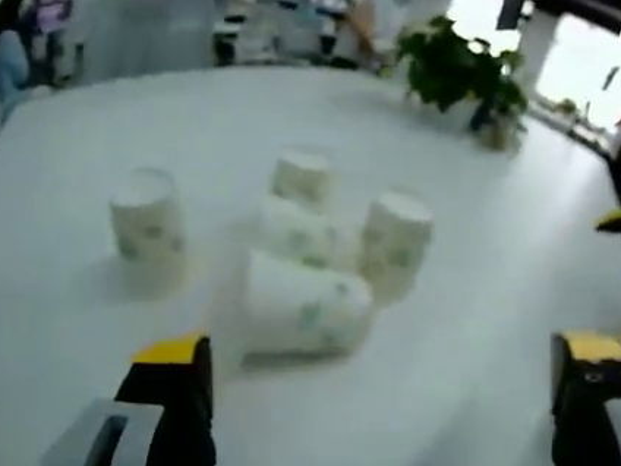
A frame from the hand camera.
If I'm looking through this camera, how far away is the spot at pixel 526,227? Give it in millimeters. about 406 millimeters
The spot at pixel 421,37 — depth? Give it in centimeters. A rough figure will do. about 65 centimeters
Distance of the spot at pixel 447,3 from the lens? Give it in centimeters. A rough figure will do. about 394 centimeters
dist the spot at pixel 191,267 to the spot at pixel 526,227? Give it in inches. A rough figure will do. about 18 inches
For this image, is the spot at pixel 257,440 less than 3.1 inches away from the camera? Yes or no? no
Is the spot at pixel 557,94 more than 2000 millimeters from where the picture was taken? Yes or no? yes
